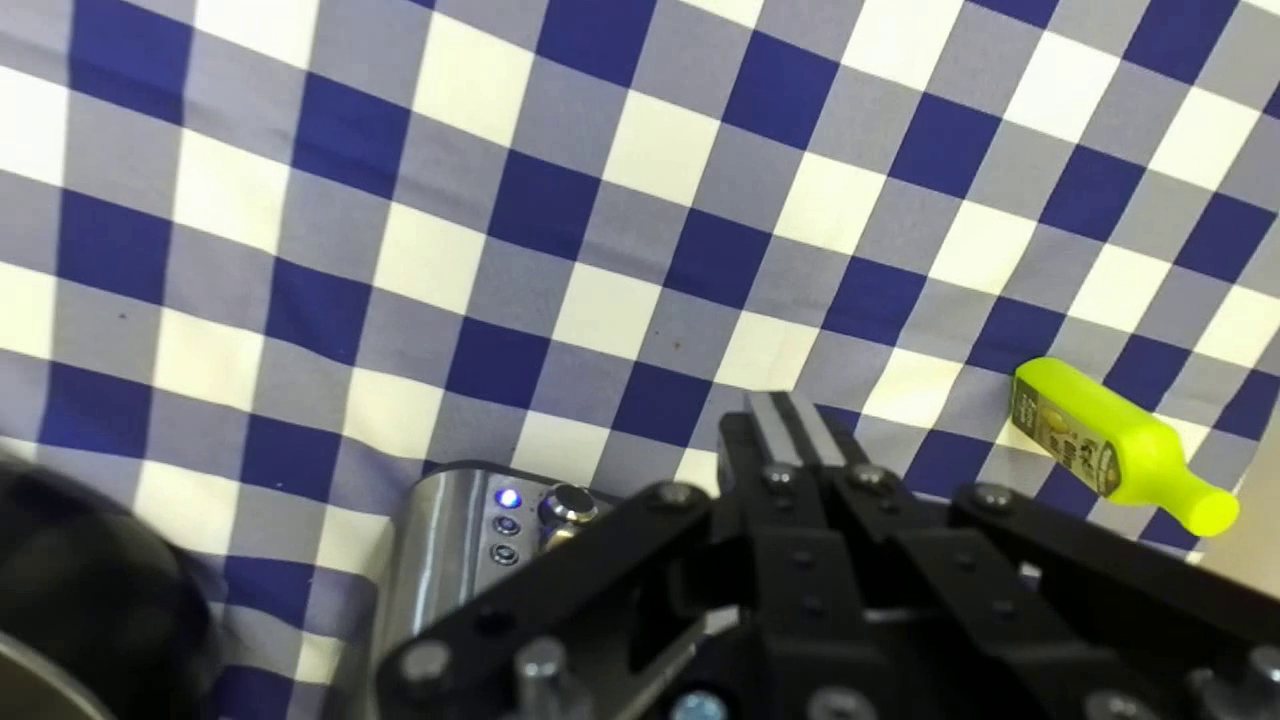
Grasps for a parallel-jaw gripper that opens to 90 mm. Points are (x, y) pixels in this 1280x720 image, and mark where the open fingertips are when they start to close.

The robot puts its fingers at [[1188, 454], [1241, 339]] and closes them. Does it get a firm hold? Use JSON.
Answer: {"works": false, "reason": "finger_hits_object"}

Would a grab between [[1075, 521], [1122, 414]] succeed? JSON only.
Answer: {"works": false, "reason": "misses"}

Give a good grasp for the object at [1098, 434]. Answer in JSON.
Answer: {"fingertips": [[1107, 528], [1195, 415]]}

